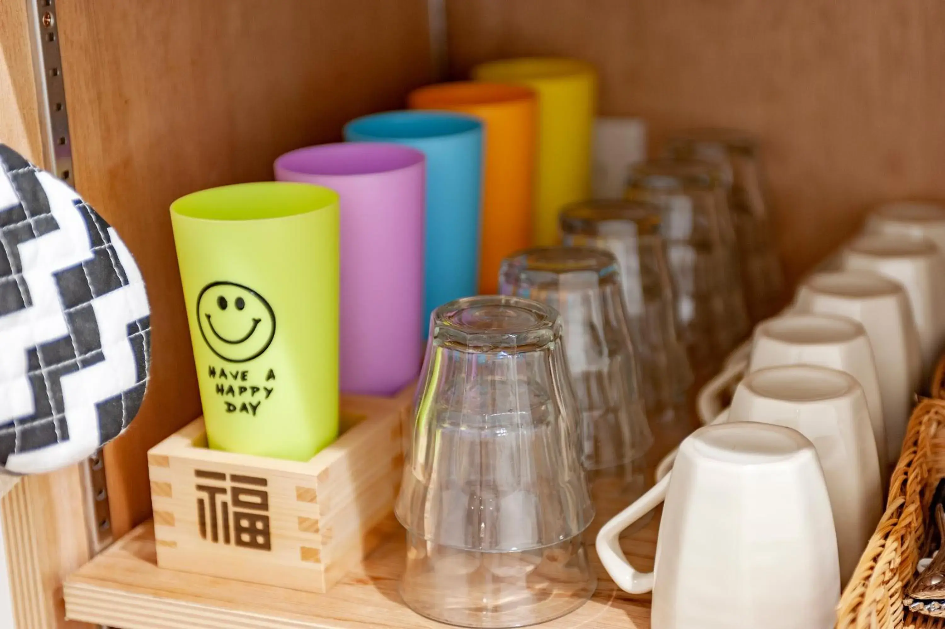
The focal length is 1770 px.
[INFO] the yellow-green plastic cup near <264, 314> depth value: 0.83 m.
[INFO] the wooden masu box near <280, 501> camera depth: 0.85 m.
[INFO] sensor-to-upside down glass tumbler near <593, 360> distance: 0.94 m.
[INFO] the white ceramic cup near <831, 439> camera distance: 0.82 m.
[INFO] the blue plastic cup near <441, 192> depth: 0.98 m.
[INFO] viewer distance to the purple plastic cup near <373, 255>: 0.91 m.
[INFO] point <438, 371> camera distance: 0.84 m.
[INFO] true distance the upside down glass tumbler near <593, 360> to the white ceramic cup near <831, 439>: 0.16 m.
